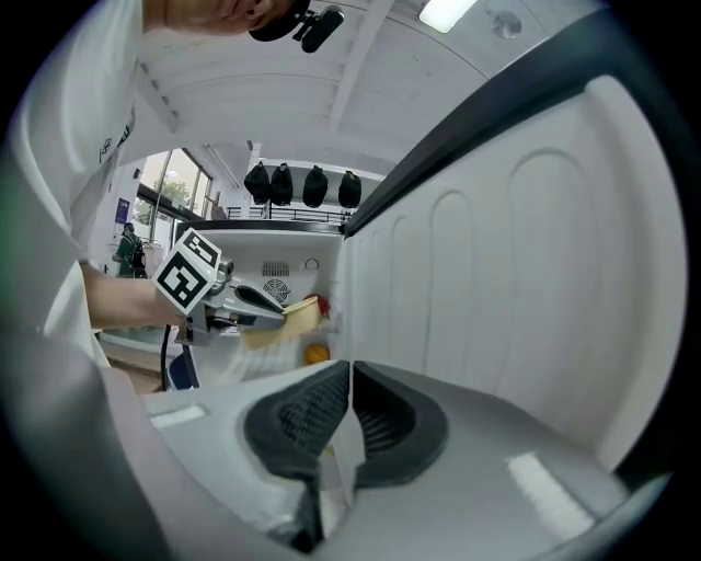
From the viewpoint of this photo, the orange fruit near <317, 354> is 52.1cm away.
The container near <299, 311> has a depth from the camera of 26.6cm.
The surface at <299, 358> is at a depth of 54.4cm.
